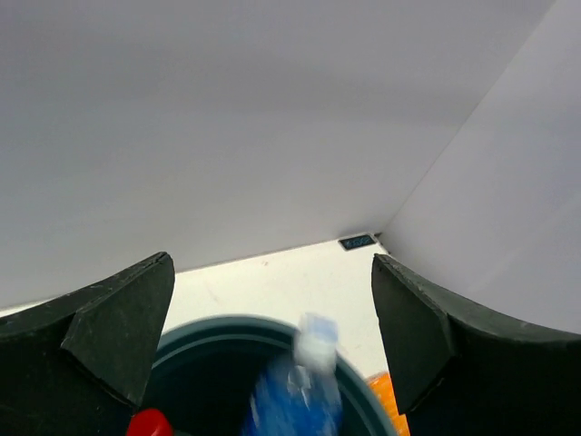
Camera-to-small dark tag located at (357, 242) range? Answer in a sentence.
The depth is 33.3 inches.
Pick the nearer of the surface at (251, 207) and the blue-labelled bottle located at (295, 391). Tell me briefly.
The blue-labelled bottle located at (295, 391).
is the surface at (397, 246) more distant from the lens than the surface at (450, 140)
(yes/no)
yes
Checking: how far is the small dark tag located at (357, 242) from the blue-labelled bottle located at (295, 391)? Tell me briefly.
25.1 inches or so.
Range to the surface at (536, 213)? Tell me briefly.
25.8 inches from the camera.
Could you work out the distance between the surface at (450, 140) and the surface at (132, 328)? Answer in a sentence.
I get 31.6 inches.
